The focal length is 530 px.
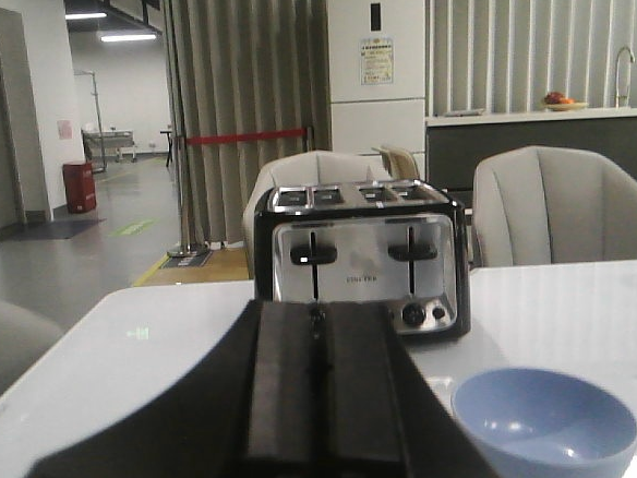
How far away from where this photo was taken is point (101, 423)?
534 mm

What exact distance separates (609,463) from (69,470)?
390mm

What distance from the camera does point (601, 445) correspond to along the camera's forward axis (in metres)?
0.427

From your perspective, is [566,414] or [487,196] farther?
[487,196]

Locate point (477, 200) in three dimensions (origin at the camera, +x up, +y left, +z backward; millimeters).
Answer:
(98, -401, -1351)

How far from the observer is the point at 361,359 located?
95mm

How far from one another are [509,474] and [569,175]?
1.215 m

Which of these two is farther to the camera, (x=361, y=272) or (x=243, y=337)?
(x=361, y=272)

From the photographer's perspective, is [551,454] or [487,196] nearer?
[551,454]

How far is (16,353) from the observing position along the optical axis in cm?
70.8

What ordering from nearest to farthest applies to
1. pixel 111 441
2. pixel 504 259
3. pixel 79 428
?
pixel 111 441, pixel 79 428, pixel 504 259

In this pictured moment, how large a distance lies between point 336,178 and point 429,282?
99.4cm

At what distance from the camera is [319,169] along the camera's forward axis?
5.299 feet

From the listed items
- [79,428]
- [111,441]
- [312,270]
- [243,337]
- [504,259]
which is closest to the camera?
[111,441]

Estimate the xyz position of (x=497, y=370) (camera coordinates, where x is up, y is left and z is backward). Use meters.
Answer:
(-0.117, -0.161, -0.486)

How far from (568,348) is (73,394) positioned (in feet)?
1.858

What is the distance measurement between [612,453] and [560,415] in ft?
0.201

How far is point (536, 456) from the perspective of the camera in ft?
1.473

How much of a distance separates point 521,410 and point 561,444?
0.039m

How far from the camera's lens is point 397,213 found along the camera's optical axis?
24.43 inches

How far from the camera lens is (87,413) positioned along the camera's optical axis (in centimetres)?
55.7

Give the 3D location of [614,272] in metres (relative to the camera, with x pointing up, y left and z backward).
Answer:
(-0.055, -0.491, -0.897)

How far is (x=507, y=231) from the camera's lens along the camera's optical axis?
4.480 ft
